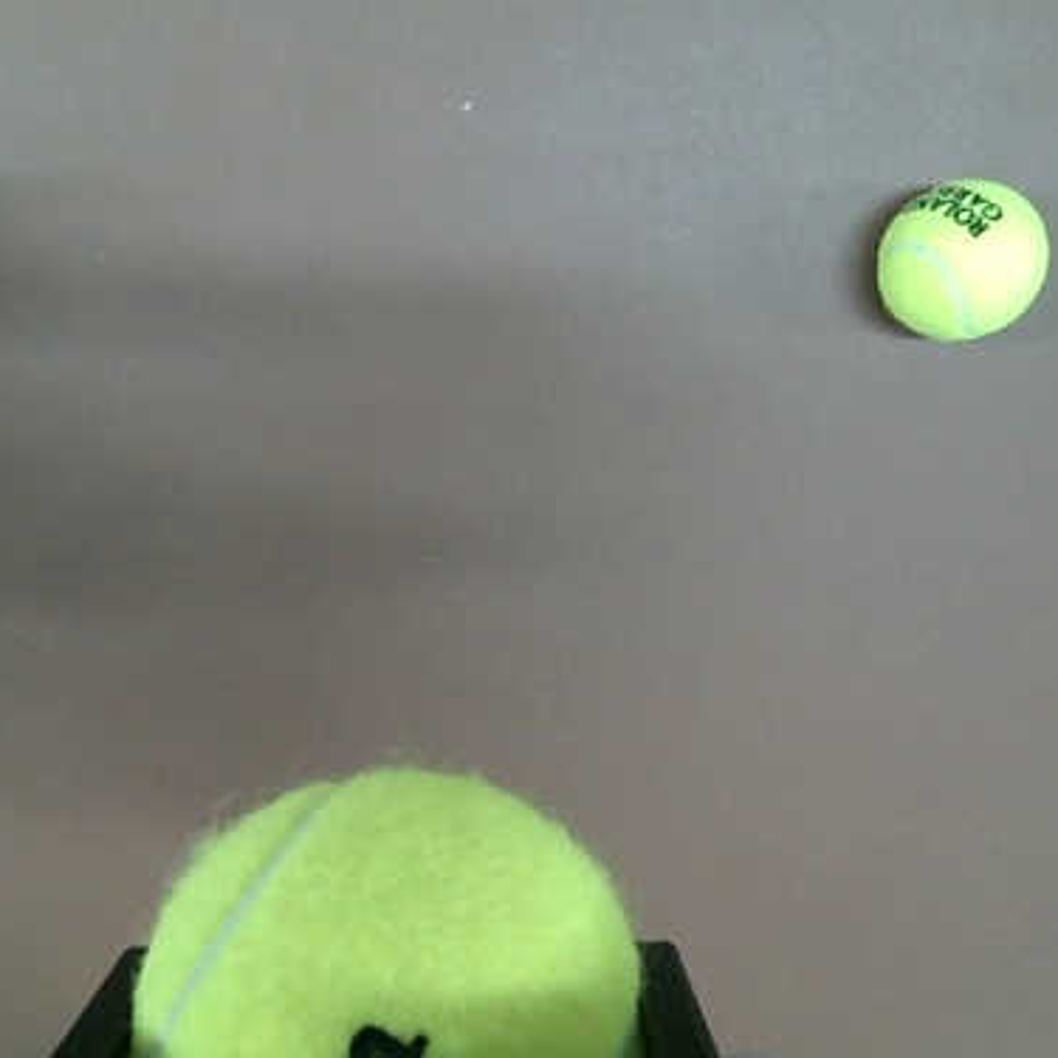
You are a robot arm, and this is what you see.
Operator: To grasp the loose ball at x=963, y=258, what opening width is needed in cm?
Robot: 6.9 centimeters
